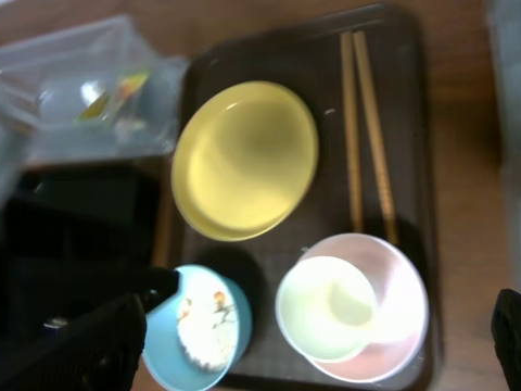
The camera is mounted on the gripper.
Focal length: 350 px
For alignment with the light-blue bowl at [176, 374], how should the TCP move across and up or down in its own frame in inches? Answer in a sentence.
Go 6 in to the left and 10 in down.
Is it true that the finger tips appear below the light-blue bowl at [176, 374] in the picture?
No.
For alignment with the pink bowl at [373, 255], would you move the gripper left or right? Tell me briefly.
Going by the photo, right.
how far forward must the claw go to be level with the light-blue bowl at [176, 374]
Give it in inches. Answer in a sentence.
It's 7 in.
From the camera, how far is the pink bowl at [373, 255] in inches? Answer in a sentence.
The depth is 12 in.
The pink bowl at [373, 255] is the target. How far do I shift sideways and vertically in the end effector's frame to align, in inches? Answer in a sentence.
To line the gripper up with the pink bowl at [373, 255] in its own frame, it should move 2 in to the right and 4 in down.
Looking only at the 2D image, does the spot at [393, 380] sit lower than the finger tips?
Yes.
